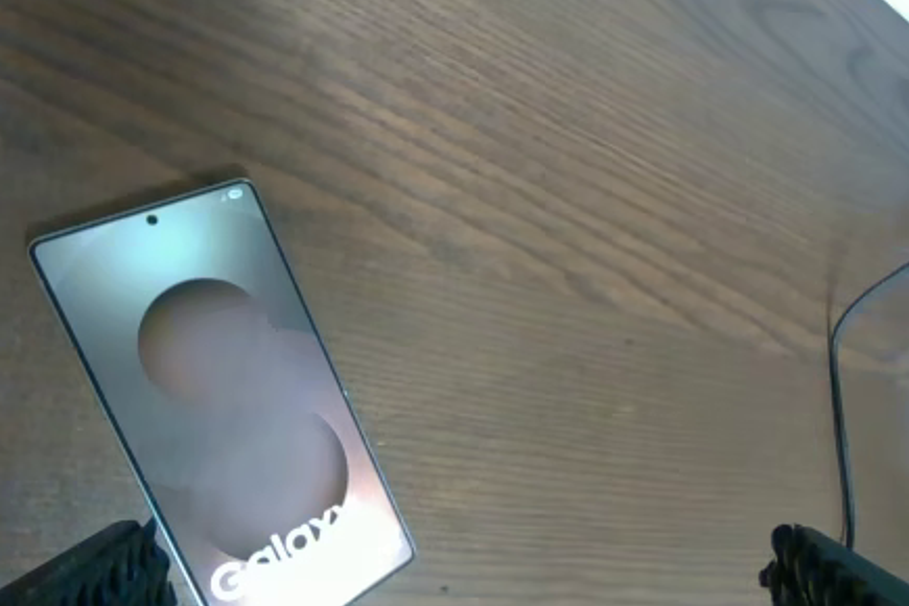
To center on the phone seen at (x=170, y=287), the arm must translate left.
From the viewpoint of this photo, the phone is 23 cm away.
